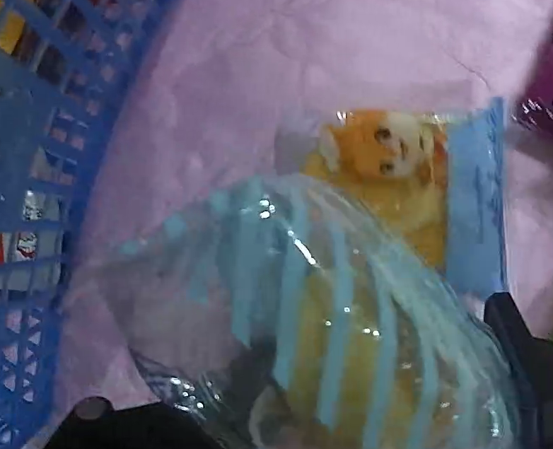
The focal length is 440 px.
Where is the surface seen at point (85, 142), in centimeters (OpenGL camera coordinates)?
(-6.6, 2.5, -13.6)

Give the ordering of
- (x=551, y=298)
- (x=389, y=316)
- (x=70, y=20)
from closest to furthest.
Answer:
(x=389, y=316) < (x=70, y=20) < (x=551, y=298)

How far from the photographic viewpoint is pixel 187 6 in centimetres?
14.0

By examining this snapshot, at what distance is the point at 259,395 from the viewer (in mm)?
71

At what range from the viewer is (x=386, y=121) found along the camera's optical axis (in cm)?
10.6

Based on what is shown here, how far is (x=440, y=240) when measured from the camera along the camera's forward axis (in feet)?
0.350

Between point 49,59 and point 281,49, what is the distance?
0.075m

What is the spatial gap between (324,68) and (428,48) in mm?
36

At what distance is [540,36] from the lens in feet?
0.407

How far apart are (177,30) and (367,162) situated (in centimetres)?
8.5

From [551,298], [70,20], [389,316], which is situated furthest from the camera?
[551,298]

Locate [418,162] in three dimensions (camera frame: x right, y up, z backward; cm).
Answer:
(3.6, 1.6, -10.6)

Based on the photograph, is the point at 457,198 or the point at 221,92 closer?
the point at 457,198

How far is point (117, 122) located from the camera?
140 mm

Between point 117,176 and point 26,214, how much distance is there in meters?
0.036

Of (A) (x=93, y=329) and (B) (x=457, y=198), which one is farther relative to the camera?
(A) (x=93, y=329)

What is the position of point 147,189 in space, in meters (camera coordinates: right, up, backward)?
(-0.043, 0.011, -0.137)

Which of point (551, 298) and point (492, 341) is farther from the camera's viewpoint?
point (551, 298)

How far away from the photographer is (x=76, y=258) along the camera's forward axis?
5.49 inches

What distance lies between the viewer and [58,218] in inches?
5.23

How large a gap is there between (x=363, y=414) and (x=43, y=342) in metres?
0.121

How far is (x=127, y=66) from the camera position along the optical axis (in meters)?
0.140

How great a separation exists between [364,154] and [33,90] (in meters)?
0.089
